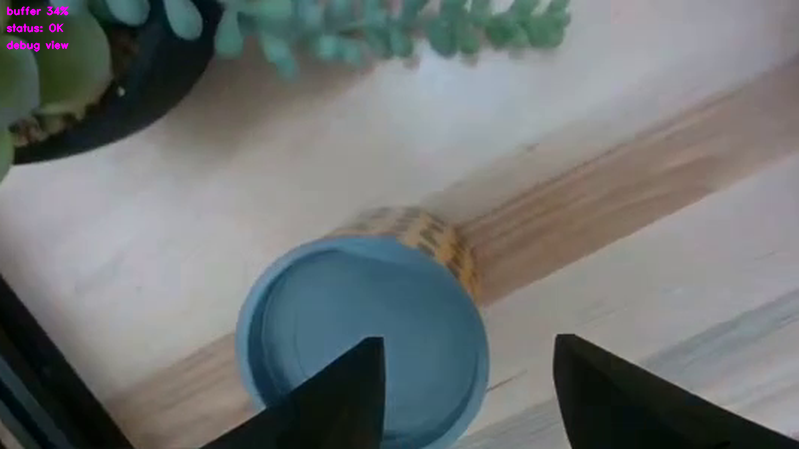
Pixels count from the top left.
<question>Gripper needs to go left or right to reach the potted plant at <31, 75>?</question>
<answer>Left</answer>
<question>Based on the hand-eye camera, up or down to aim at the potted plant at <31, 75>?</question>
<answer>Up</answer>
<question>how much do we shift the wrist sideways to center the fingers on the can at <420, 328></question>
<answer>Left: 0.4 in</answer>
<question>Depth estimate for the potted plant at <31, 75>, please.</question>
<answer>4.0 in</answer>
